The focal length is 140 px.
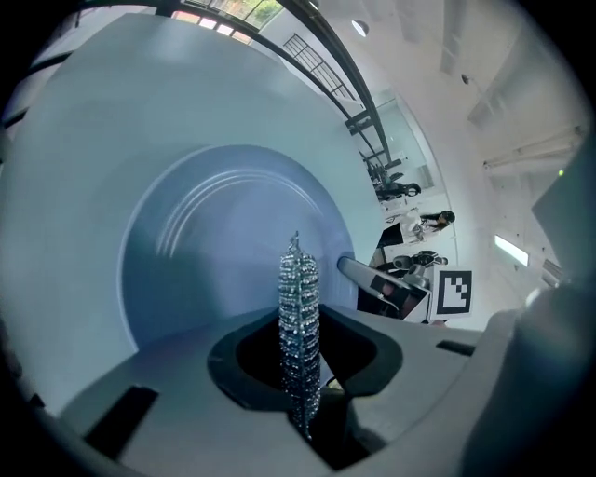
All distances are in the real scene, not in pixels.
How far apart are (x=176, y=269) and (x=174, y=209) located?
42mm

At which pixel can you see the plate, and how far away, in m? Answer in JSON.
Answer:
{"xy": [223, 251], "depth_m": 0.105}

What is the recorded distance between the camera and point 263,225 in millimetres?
136

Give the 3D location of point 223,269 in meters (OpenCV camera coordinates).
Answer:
(-0.061, 0.026, 0.102)

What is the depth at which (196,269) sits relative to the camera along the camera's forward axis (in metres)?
0.087

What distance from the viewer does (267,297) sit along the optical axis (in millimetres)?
128

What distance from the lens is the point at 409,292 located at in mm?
140

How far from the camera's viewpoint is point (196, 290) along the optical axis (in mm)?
84

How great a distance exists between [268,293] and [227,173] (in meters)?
0.114

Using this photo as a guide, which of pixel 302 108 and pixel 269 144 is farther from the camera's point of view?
pixel 302 108

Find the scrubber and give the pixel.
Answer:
(301, 326)

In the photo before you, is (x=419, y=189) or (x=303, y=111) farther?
(x=419, y=189)

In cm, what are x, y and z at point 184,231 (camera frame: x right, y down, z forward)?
(-8.2, -0.4, 8.5)

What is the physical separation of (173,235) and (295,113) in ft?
1.247

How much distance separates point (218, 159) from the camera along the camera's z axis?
0.299 feet

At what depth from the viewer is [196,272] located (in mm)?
87

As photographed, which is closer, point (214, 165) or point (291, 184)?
point (214, 165)

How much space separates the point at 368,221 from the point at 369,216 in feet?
0.143

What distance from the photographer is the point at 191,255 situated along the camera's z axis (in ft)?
0.282
